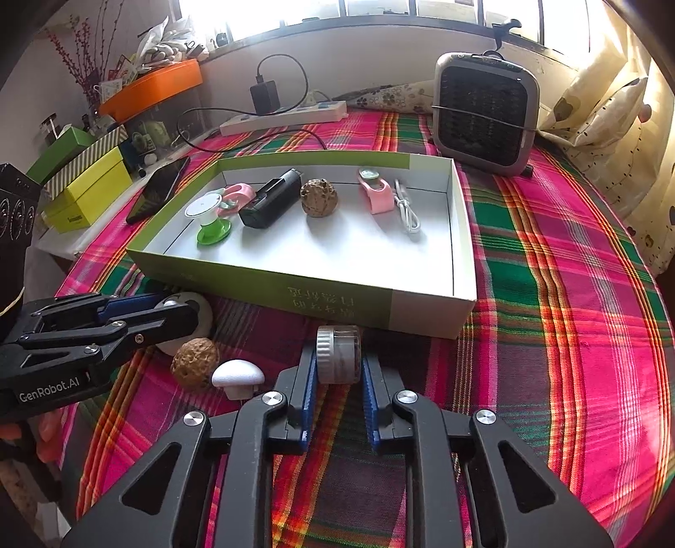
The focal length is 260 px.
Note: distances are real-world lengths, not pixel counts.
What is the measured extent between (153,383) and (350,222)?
18.0 centimetres

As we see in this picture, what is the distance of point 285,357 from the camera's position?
0.132 m

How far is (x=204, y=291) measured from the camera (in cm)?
16.2

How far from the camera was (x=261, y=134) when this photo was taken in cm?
39.9

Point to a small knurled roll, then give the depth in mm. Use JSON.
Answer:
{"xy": [338, 356], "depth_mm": 103}

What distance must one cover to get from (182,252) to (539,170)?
1.427ft

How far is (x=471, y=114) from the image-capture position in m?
0.199

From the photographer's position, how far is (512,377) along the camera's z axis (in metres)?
0.107

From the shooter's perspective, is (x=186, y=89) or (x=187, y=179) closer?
(x=187, y=179)

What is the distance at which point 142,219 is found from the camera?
0.265m

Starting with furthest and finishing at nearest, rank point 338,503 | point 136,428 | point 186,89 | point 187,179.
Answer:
point 186,89 > point 187,179 > point 136,428 > point 338,503

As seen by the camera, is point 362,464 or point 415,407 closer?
point 415,407

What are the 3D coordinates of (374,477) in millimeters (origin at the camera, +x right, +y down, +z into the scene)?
(17, 85, 89)

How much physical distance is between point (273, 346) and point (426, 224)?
13.6cm

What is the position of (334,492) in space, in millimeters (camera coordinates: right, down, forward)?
(-1, 91, 86)

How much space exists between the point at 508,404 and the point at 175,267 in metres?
0.210

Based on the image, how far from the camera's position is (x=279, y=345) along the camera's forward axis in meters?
0.137

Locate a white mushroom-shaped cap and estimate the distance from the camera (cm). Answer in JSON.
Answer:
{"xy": [237, 375], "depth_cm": 10.5}

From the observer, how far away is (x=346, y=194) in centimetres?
21.7
